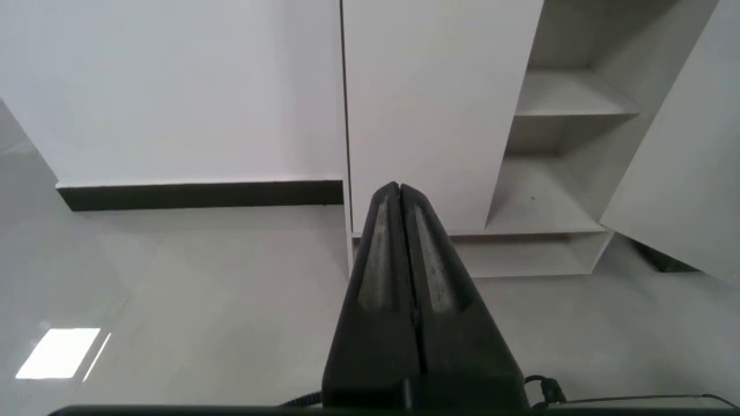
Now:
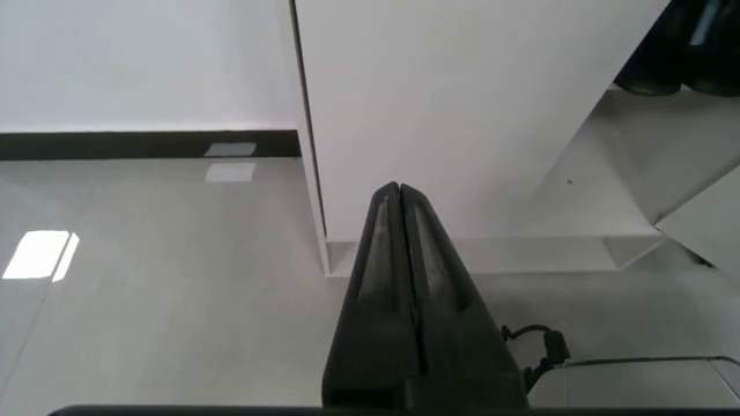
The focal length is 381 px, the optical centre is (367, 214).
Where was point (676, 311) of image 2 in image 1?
[641, 302]
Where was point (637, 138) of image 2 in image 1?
[578, 165]
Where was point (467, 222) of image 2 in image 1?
[454, 223]
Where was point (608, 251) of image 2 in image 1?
[574, 255]
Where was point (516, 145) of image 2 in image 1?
[476, 150]
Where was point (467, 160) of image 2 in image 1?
[445, 164]
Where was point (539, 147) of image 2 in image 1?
[492, 152]
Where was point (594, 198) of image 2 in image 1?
[552, 207]
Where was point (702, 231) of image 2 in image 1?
[631, 219]
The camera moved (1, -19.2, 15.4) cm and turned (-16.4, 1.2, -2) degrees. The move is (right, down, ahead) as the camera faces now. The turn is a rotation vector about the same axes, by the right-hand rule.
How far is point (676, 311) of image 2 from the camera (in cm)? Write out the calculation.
Same point in image 1: (641, 302)
Lens distortion: small
With the camera's turn undone = (641, 302) rotated by (16.4, -1.2, 2) degrees = (621, 200)
Disparity in y = 200 − 311 = -111 px
Pixels from centre = 200 − 214 = -14 px
Depth = (focal length × move down − pixels from centre × move ahead) / disparity = (381 × (-19.2) − (-14) × 15.4) / (-111) = (-7315.2 − (-215.6)) / (-111) = -7099.6 / (-111) = 64.0 cm
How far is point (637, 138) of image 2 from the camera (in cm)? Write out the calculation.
Same point in image 1: (578, 165)
Lens distortion: small
With the camera's turn undone = (578, 165) rotated by (16.4, -1.2, 2) degrees = (588, 56)
Disparity in y = 56 − 138 = -82 px
Pixels from centre = 56 − 214 = -158 px
Depth = (focal length × move down − pixels from centre × move ahead) / disparity = (381 × (-19.2) − (-158) × 15.4) / (-82) = (-7315.2 − (-2433.2)) / (-82) = -4882 / (-82) = 59.5 cm
